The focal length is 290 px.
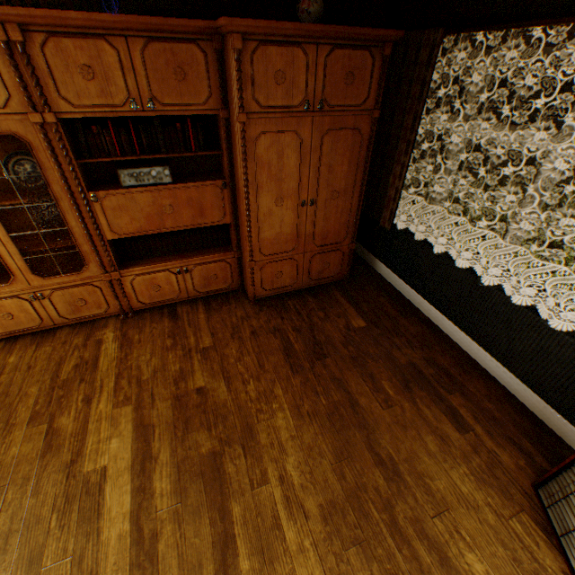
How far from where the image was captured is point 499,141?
2434mm

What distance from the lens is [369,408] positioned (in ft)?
8.19

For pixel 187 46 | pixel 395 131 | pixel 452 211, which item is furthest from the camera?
pixel 452 211

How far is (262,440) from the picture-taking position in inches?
89.0

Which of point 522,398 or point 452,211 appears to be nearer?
point 522,398

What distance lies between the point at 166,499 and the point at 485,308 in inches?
121

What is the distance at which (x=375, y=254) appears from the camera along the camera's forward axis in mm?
4168

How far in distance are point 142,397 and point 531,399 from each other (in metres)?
3.39

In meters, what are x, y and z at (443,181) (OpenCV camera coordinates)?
(1.62, -1.10, 2.98)

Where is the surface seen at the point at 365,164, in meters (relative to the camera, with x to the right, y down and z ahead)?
(0.81, -1.28, 3.00)

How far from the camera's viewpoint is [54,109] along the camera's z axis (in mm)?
2117

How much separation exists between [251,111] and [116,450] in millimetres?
2861

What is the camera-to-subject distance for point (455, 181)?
371 inches

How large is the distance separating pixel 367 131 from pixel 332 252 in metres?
1.35

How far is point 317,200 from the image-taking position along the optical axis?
3059mm

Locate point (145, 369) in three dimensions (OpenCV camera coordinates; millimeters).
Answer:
(-1359, 790, 2762)

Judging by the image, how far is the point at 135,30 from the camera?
2.01m

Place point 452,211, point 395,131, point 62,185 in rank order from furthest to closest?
point 452,211 > point 395,131 > point 62,185

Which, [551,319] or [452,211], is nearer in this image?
[551,319]

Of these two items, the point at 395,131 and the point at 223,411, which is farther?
the point at 395,131

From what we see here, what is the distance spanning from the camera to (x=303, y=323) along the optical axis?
10.8ft

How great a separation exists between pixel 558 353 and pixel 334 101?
2.76m

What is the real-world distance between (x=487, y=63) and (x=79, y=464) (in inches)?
177
